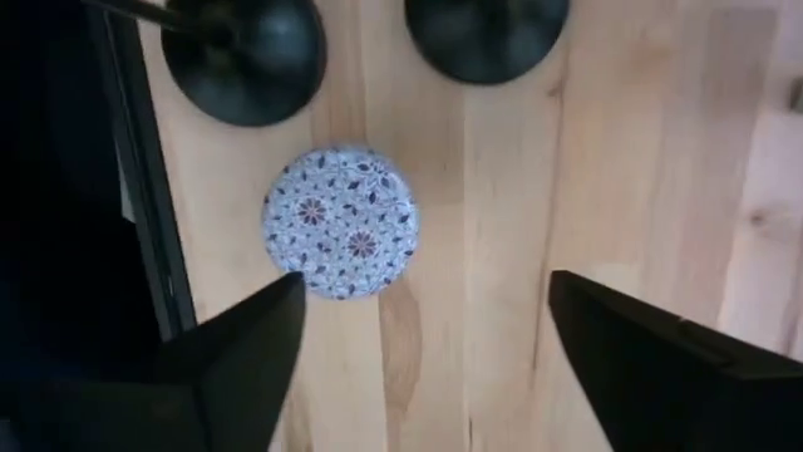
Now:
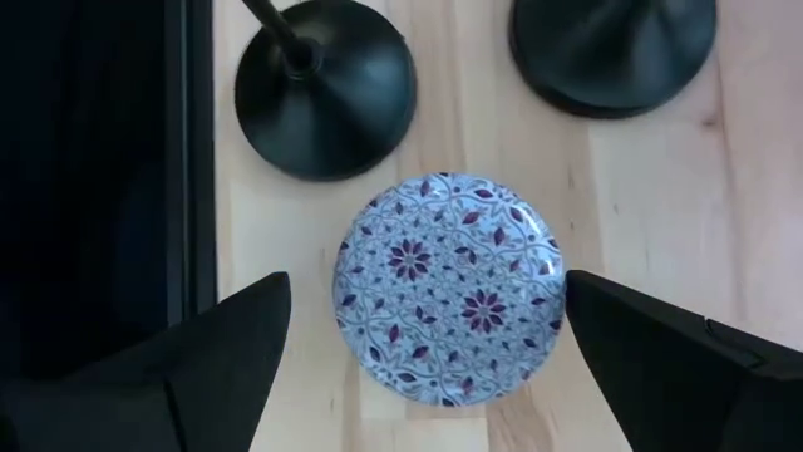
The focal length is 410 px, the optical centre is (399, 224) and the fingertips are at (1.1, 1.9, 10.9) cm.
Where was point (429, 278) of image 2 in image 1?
[326, 223]
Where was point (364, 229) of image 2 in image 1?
[279, 190]
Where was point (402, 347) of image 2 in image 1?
[309, 266]
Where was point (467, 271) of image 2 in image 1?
[351, 220]
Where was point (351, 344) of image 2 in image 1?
[276, 264]
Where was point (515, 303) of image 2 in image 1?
[381, 241]
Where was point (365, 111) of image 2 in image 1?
[281, 72]
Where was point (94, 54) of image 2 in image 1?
out of view
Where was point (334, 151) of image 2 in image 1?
[257, 106]
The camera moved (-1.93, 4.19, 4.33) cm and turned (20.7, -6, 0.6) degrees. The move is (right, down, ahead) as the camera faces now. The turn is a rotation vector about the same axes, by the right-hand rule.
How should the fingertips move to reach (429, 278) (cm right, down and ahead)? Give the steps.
Match in image 1: (326, 223)
Lens distortion: small
Corrected for the turn = (326, 223) rotated by (-20.7, 6, -0.6) degrees = (367, 377)
Parallax in y = 377 − 278 = 99 px
Pixels from centre = 377 − 224 = 153 px
Depth = (focal length × move down − pixels from centre × move ahead) ÷ parallax = (410 × 4.19 − 153 × 4.33) ÷ 99 = (1717.9 − 662.49) ÷ 99 = 1055.41 ÷ 99 = 10.7 cm
Right of the camera = (x − centre x) × depth ÷ focal length = (429 − 399) × 10.7 ÷ 410 = 0.8 cm
Down from the camera = (y − centre y) × depth ÷ focal length = (278 − 224) × 10.7 ÷ 410 = 1.4 cm
Offset = (right, down, depth) − fingertips = (0.8, 1.4, 10.7) − (1.1, 1.9, 10.9) = (-0.3, -0.5, -0.2) cm
Between the fingers? yes
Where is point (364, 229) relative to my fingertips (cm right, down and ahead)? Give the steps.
Match in image 1: (279, 190)
Lens distortion: small
Corrected for the turn = (279, 190) rotated by (-20.7, 6, -0.6) degrees = (322, 341)
Parallax in y = 341 − 229 = 112 px
Pixels from centre = 341 − 224 = 117 px
Depth = (focal length × move down − pixels from centre × move ahead) ÷ parallax = (410 × 4.19 − 117 × 4.33) ÷ 112 = (1717.9 − 506.61) ÷ 112 = 1211.29 ÷ 112 = 10.8 cm
Right of the camera = (x − centre x) × depth ÷ focal length = (364 − 399) × 10.8 ÷ 410 = -0.9 cm
Down from the camera = (y − centre y) × depth ÷ focal length = (229 − 224) × 10.8 ÷ 410 = 0.1 cm
Offset = (right, down, depth) − fingertips = (-0.9, 0.1, 10.8) − (1.1, 1.9, 10.9) = (-2.0, -1.8, -0.1) cm
Between the fingers? maybe
